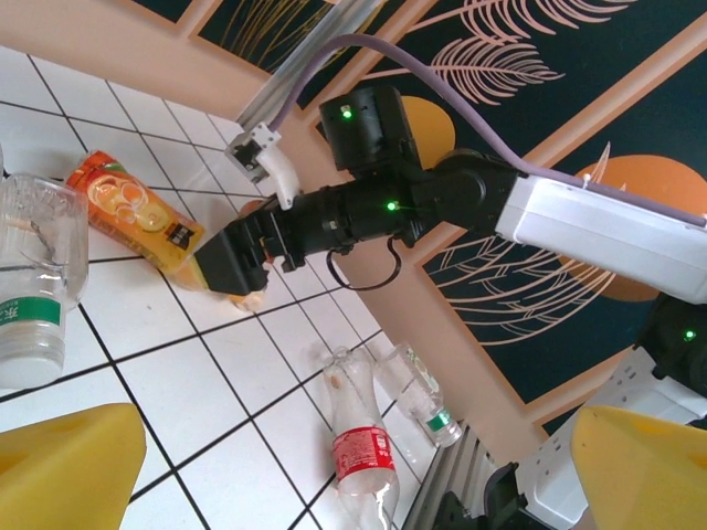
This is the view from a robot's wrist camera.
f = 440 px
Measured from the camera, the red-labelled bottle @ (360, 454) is 44.5 centimeters away.
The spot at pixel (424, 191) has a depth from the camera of 34.2 centimeters.
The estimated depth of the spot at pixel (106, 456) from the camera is 8.1 centimeters.
